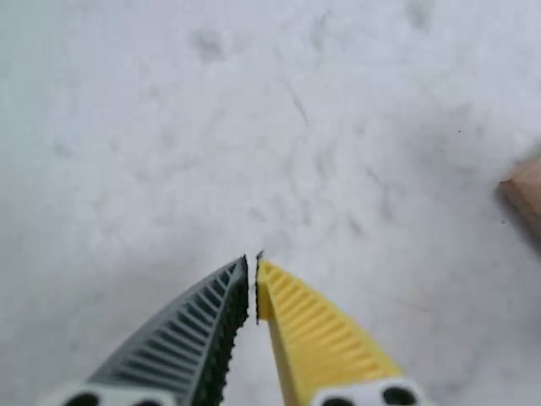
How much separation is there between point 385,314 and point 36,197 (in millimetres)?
171

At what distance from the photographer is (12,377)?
0.176m

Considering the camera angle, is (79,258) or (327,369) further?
(79,258)

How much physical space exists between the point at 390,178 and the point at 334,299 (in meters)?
0.061

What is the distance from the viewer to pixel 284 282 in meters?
0.117

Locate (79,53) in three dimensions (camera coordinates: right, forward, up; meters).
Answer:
(-0.092, 0.185, 0.072)

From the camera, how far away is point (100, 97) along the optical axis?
0.183m

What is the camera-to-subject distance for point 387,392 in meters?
0.077

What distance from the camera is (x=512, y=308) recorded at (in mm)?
173

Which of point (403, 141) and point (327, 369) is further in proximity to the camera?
point (403, 141)

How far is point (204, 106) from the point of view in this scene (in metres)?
0.181

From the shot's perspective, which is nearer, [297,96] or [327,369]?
[327,369]

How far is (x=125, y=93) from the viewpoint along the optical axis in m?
0.183

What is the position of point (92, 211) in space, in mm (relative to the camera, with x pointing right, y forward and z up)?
(-83, 180, -4)

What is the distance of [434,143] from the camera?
0.178 meters

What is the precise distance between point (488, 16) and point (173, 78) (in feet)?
0.499

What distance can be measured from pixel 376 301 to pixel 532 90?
122 mm

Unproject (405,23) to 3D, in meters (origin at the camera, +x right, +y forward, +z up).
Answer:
(0.064, 0.181, 0.085)

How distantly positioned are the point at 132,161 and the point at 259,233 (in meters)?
0.069

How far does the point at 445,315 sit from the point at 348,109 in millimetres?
104

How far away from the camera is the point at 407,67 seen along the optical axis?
180mm
